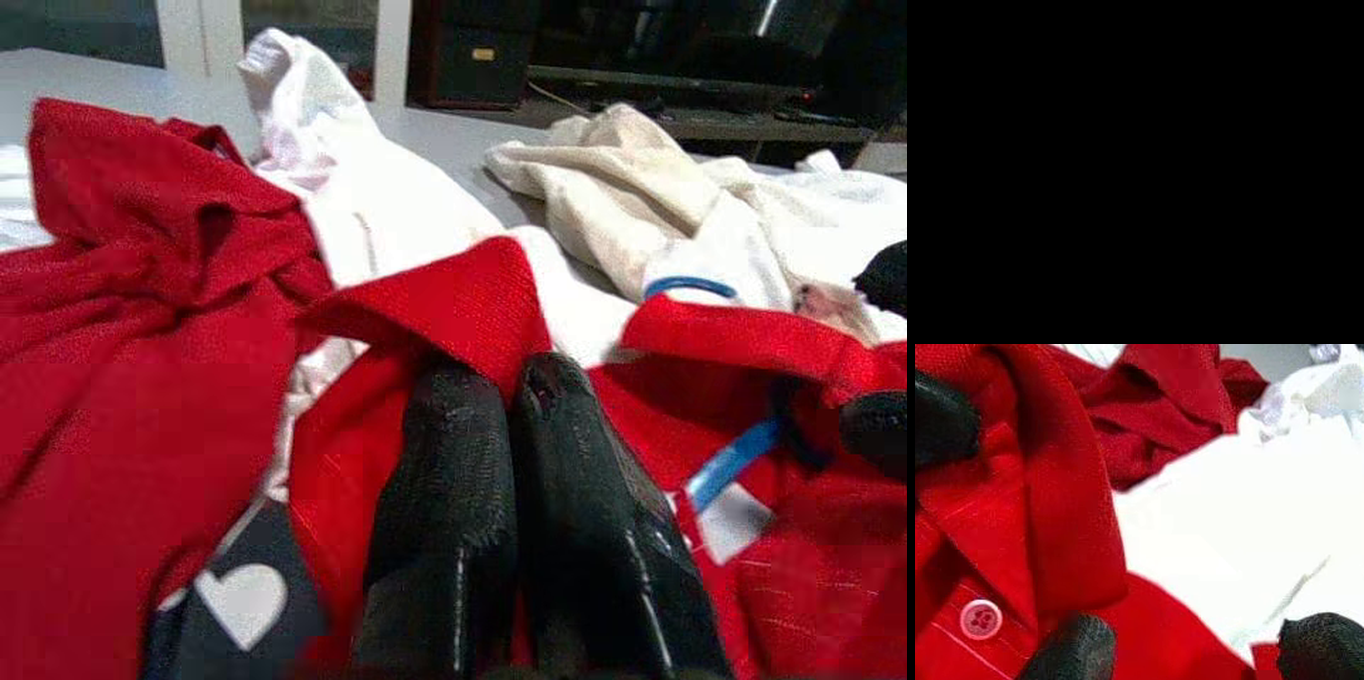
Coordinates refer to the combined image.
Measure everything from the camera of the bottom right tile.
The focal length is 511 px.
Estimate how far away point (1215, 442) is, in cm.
33.8
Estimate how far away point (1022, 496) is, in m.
0.155
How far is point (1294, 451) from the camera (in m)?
0.380
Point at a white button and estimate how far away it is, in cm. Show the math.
Position in the image: (980, 617)
Endpoints: (960, 619), (1001, 619)
Apparent size = 1001 - 960 = 41 px
Physical size: about 1.1 cm
Distance from the camera = focal length * physical size / apparent size = 511 * 1.1 / 41 = 13.7 cm
